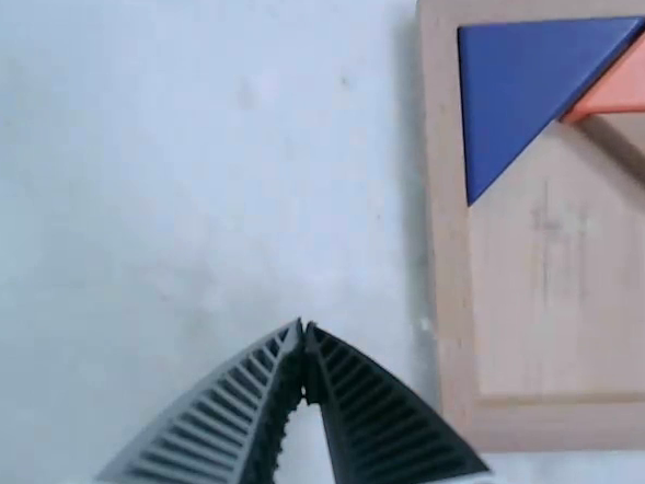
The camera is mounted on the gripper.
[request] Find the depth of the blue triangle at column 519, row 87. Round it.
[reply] I'd estimate 0.13m.
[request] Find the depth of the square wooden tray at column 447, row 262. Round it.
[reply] I'd estimate 0.13m.
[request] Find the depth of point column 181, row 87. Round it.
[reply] I'd estimate 0.14m.
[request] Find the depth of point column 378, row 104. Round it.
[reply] I'd estimate 0.14m.
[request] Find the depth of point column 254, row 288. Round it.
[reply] I'd estimate 0.14m.
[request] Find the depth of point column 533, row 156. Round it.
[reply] I'd estimate 0.13m.
